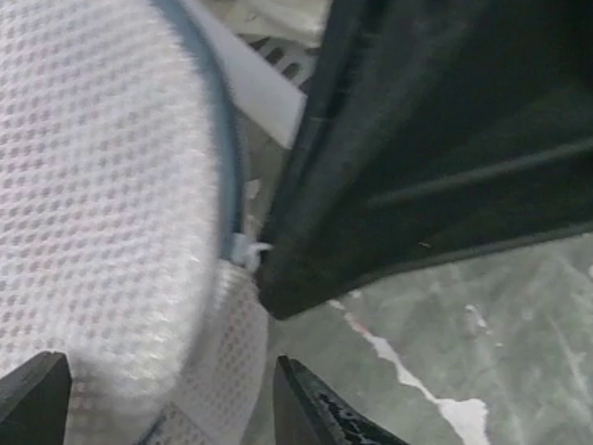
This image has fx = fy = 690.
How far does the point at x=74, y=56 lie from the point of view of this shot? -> I'd estimate 0.165 m.
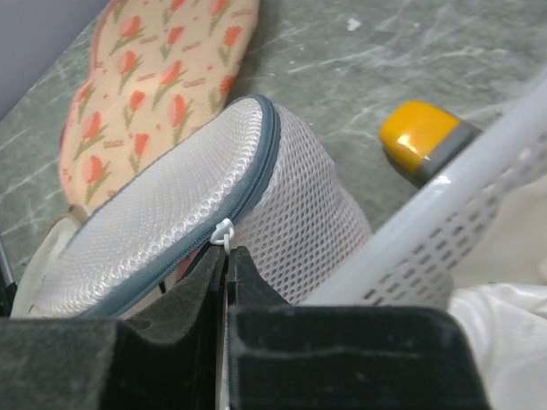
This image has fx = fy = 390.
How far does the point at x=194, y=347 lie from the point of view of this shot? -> I'd estimate 0.057 m.
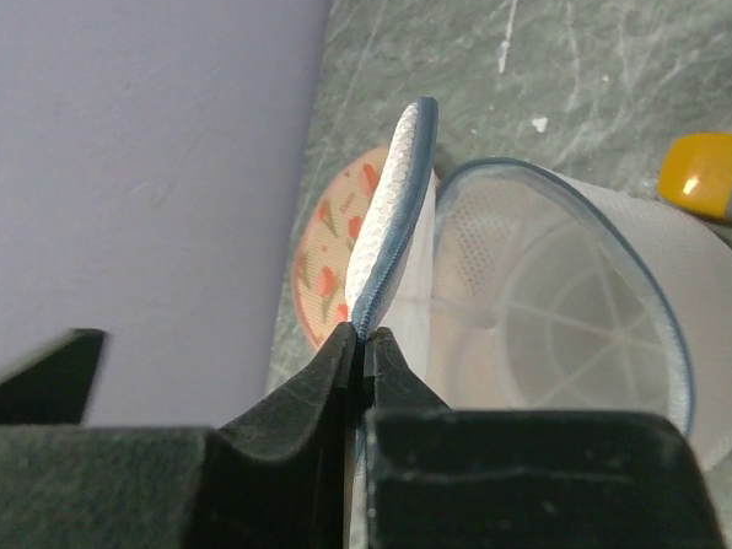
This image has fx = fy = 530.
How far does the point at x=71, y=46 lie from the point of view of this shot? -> I'd estimate 0.507 m.
